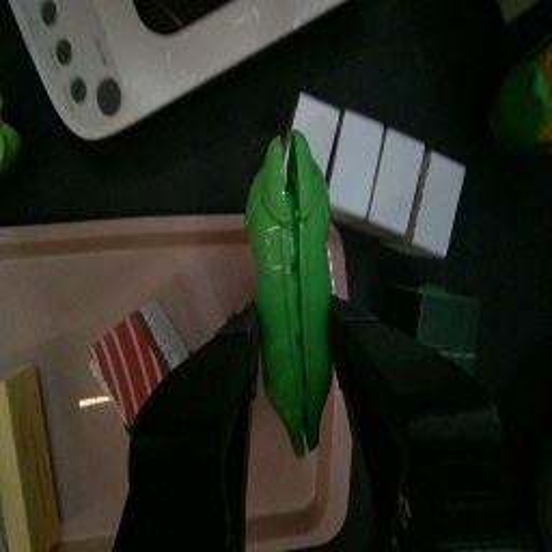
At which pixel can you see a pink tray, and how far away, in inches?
[87, 281], 7 in

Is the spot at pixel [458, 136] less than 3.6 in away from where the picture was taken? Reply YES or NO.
NO

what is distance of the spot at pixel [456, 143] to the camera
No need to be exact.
8 in

